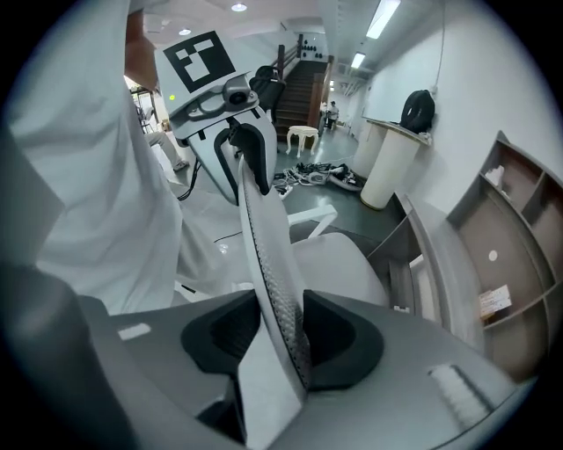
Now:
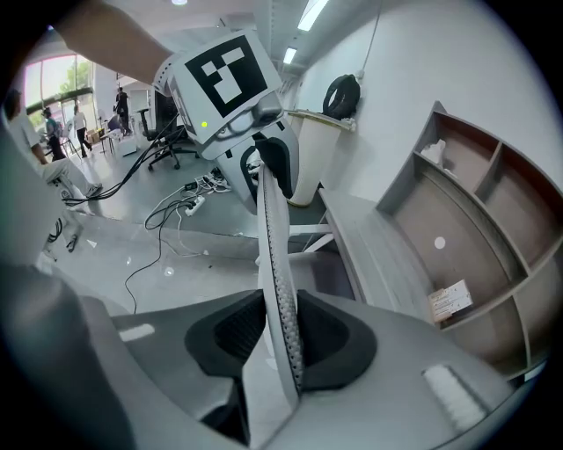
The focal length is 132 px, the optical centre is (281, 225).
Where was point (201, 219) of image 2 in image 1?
[289, 204]
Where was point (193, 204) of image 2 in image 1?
[284, 191]
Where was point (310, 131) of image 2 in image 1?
[394, 142]
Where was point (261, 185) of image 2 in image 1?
moved
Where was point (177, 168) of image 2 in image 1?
hidden
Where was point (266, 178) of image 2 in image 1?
moved
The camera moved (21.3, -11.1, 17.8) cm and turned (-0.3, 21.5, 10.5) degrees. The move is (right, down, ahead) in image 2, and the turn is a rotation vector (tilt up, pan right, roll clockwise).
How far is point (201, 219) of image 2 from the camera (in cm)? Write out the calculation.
Match in image 1: (289, 204)
Lens distortion: too large to triangulate
Estimated depth ≈ 87.8 cm
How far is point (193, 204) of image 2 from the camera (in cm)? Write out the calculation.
Match in image 1: (284, 191)
Lens distortion: too large to triangulate
Estimated depth ≈ 90.9 cm
